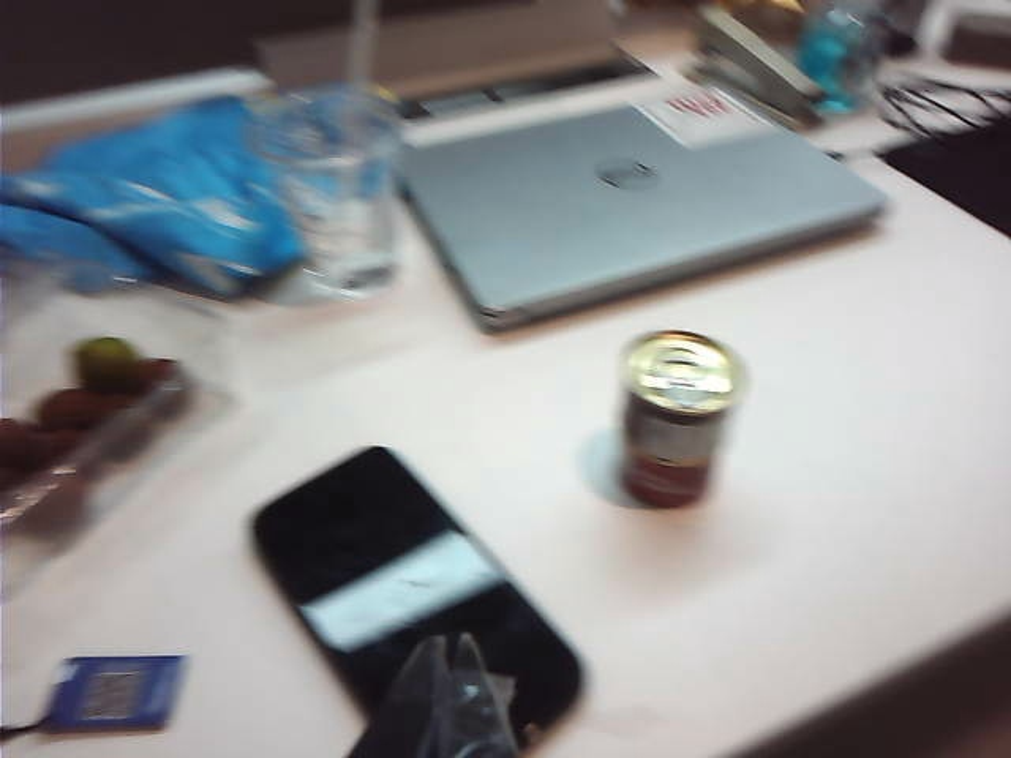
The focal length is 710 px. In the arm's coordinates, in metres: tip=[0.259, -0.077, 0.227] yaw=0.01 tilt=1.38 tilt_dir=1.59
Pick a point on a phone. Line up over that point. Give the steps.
Phone: at (376, 569)
Where the gripper would land: below the image
Gap right in the image: about -0.065 m
Gap up in the image: about 0.147 m
Image right, in the arm's axes = (cos(yaw), sin(yaw)) = (cos(0.01), sin(0.01)) = (1.000, 0.010)
Image up, in the arm's axes = (-sin(yaw), cos(yaw)) = (-0.010, 1.000)
Move = gap right * image right + gap up * image up = -0.065 * (1.000, 0.010) + 0.147 * (-0.010, 1.000) = (-0.066, 0.146) m
Target = tip + move = (0.259, -0.077) + (-0.066, 0.146) = (0.193, 0.069) m
Distance to move = sqrt((-0.066)^2 + 0.146^2) = 0.160 m
Already lined up (within 0.02 m)? 0.160 >= 0.02, so no
